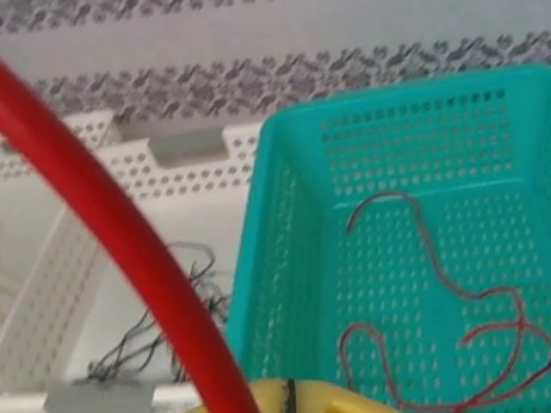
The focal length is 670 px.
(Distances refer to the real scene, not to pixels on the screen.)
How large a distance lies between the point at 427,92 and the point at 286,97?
19.1cm

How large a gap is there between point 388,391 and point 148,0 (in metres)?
0.453

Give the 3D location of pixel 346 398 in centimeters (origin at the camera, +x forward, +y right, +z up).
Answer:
(8.5, 0.9, -2.4)

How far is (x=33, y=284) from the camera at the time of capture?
56.2 cm

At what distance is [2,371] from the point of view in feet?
1.674

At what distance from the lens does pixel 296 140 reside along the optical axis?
1.999 ft

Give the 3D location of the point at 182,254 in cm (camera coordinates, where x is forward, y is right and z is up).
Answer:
(65.4, -8.9, -4.5)

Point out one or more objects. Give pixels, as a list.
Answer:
- red cable [106, 201]

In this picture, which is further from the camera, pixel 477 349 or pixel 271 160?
pixel 271 160

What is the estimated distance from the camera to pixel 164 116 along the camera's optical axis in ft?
2.597

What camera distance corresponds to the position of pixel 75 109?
824 millimetres

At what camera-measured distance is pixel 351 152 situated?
2.029 feet

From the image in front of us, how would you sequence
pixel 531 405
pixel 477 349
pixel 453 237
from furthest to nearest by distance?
1. pixel 453 237
2. pixel 477 349
3. pixel 531 405

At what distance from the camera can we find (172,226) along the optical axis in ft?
2.257

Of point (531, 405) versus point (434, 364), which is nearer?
point (531, 405)

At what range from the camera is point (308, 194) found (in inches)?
24.25

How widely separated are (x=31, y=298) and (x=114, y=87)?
31.2 cm

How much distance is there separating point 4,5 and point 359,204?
0.459m
